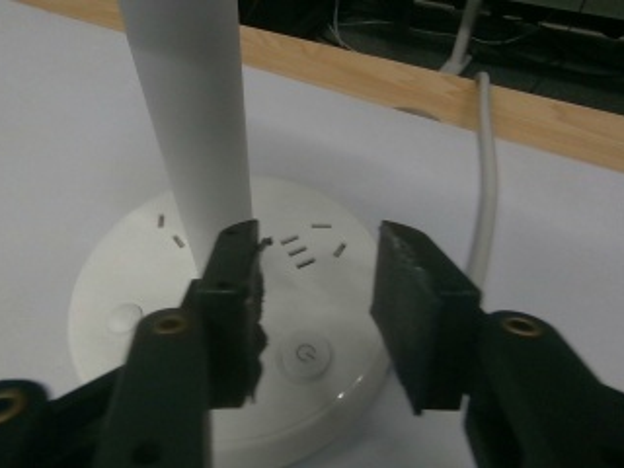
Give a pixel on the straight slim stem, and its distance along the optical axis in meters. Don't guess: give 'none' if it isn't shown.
(x=190, y=117), 0.094 meters
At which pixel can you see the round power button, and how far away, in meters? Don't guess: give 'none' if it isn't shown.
(x=305, y=355), 0.134 meters
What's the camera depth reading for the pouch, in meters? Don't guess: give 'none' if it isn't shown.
none
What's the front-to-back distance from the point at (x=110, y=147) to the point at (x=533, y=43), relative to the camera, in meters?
Around 1.281 meters.
